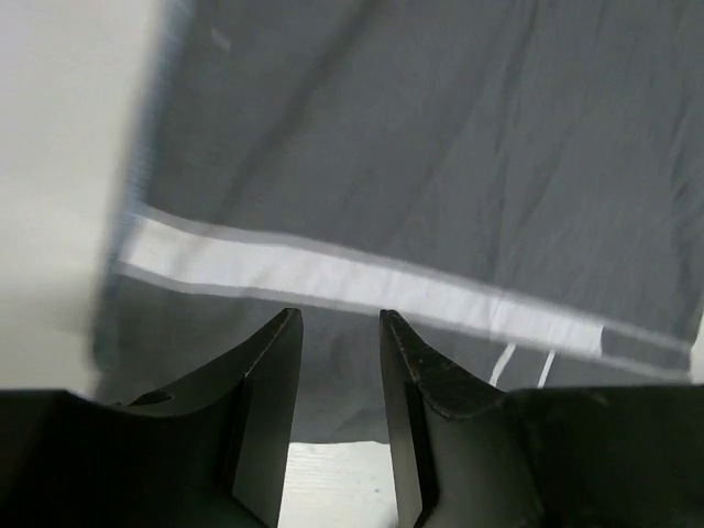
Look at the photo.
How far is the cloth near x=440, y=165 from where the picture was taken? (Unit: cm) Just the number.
26.1
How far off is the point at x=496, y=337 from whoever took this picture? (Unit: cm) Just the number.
30.7
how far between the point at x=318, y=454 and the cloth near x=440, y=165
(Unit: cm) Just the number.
19.2
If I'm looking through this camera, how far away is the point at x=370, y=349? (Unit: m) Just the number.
0.264
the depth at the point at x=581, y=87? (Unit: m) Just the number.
0.297
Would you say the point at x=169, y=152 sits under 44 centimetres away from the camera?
Yes.
